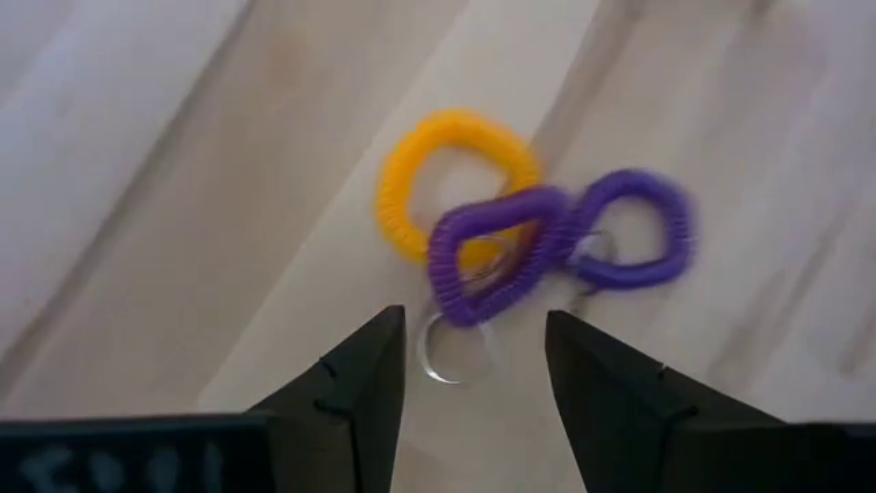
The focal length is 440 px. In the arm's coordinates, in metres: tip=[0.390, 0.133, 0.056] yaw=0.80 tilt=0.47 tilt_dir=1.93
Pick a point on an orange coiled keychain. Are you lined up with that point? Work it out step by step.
Orange coiled keychain: pixel (445, 178)
Spot straight below the gripper: (453, 318)
Error right in the image ≈ -0.001 m
Error up in the image ≈ 0.047 m
Image right, in the arm's axes = (cos(yaw), sin(yaw)) = (cos(0.80), sin(0.80)) = (0.697, 0.717)
Image up, in the arm's axes = (-sin(yaw), cos(yaw)) = (-0.717, 0.697)
Move = error right × image right + error up × image up = -0.001 × (0.697, 0.717) + 0.047 × (-0.717, 0.697) = (-0.034, 0.032) m
New position = tip + move = (0.390, 0.133) + (-0.034, 0.032) = (0.356, 0.165) m
Distance to move = √((-0.034)² + 0.032²) = 0.047 m
Lined up (within 0.02 m)? 0.047 ≥ 0.02, so no
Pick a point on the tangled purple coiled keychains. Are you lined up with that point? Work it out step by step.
Tangled purple coiled keychains: pixel (556, 245)
Spot straight below the gripper: (453, 318)
Error right in the image ≈ 0.037 m
Error up in the image ≈ 0.024 m
Image right, in the arm's axes = (cos(yaw), sin(yaw)) = (cos(0.80), sin(0.80)) = (0.697, 0.717)
Image up, in the arm's axes = (-sin(yaw), cos(yaw)) = (-0.717, 0.697)
Move = error right × image right + error up × image up = 0.037 × (0.697, 0.717) + 0.024 × (-0.717, 0.697) = (0.009, 0.043) m
New position = tip + move = (0.390, 0.133) + (0.009, 0.043) = (0.399, 0.176) m
Distance to move = √(0.009² + 0.043²) = 0.044 m
Lined up (within 0.02 m)? 0.044 ≥ 0.02, so no
